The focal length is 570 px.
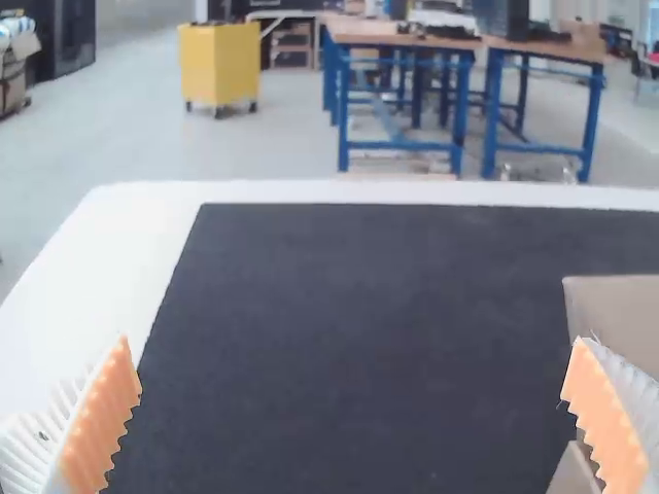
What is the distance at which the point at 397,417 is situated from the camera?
510mm

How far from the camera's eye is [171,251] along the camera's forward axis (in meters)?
0.78

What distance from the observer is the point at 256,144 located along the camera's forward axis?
11.248ft

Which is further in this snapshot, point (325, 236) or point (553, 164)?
point (553, 164)

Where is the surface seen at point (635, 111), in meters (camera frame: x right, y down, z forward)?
(3.068, -1.592, 5.313)

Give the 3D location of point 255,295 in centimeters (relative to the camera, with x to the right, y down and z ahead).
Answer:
(-12.1, 4.7, 68.9)

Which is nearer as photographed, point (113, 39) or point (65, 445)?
point (65, 445)

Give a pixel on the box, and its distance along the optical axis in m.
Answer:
(617, 314), 0.389 m

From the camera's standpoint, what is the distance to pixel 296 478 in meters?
0.44

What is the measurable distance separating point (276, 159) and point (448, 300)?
2.63 meters

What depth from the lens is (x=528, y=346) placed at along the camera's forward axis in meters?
0.61

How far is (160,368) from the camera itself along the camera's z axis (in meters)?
0.55

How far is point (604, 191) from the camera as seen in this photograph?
1113 millimetres

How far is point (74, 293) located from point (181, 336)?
191 millimetres

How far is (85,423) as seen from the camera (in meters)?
0.10

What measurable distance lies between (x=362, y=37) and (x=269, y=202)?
1.75 metres

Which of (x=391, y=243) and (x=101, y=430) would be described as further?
(x=391, y=243)

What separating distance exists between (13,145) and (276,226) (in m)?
3.72
